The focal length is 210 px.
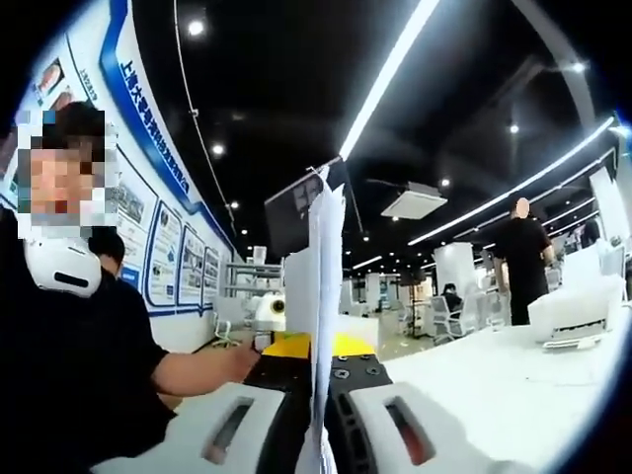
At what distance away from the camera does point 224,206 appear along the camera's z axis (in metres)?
3.963

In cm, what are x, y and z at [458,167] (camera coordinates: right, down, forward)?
(227.3, -116.4, 261.9)

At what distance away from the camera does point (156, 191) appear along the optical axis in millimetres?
1595

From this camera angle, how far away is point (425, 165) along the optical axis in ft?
8.981

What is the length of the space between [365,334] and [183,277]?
240.7cm

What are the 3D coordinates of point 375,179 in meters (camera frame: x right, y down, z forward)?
(0.963, -0.992, 3.202)

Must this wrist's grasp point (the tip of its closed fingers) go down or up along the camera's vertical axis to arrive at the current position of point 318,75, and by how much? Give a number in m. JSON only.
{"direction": "up", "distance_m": 1.720}

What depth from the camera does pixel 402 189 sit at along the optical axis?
303.2 cm

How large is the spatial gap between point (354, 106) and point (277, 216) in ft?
5.662

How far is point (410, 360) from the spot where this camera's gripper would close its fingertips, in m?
0.683

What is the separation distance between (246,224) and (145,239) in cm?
342.9

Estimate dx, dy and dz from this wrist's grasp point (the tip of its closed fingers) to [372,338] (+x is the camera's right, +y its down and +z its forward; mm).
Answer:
(565, 954, 1789)

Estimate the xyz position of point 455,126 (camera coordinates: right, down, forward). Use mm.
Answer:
(1787, -1456, 1937)

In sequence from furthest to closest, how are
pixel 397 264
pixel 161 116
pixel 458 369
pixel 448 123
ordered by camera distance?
pixel 397 264 → pixel 448 123 → pixel 161 116 → pixel 458 369

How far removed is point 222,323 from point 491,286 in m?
4.076

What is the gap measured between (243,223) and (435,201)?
4194 mm

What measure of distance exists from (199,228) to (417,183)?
3703 mm

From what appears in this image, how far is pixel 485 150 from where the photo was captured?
83.58 inches

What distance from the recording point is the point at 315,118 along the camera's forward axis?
2175 mm

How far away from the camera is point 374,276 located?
5.278m

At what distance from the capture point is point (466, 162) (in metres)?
2.474

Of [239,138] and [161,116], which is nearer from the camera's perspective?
[161,116]

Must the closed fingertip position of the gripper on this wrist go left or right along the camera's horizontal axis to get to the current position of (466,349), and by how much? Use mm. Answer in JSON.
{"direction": "right", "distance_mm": 564}

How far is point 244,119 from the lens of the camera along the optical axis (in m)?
2.136

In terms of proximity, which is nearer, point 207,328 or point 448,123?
point 448,123

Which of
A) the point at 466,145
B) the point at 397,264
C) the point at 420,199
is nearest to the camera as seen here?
the point at 466,145

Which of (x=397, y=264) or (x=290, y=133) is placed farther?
(x=397, y=264)
